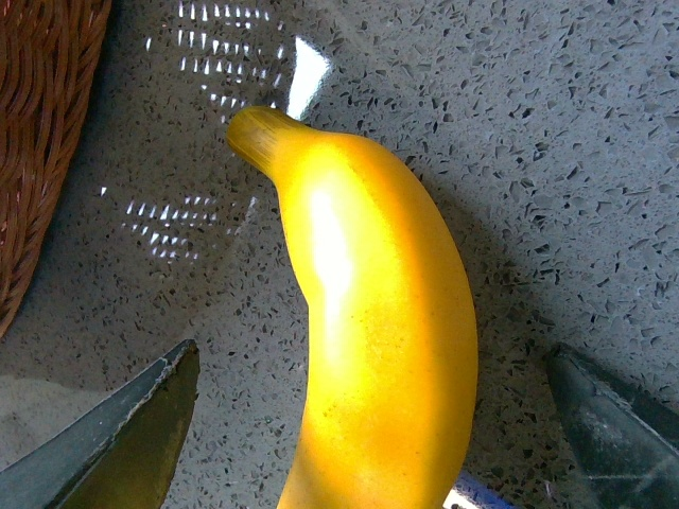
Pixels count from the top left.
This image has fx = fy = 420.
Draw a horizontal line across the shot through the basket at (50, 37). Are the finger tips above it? No.
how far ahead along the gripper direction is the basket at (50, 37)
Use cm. 7.4 cm.
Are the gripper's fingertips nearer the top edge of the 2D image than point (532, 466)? Yes.
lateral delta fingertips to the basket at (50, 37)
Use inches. 3.9 in left.
